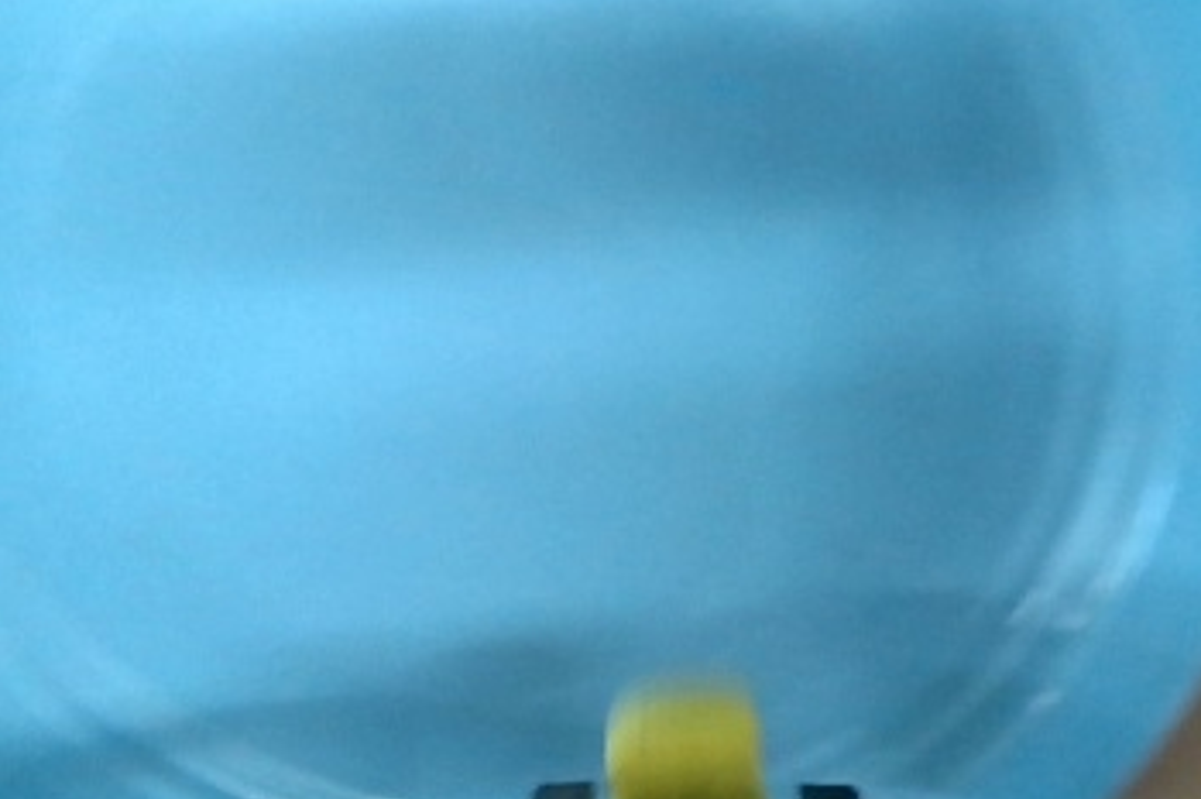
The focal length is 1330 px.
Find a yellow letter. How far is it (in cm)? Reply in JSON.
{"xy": [681, 769], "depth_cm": 14.9}
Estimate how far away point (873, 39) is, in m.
0.15
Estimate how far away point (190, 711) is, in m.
0.18
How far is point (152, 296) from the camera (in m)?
0.17
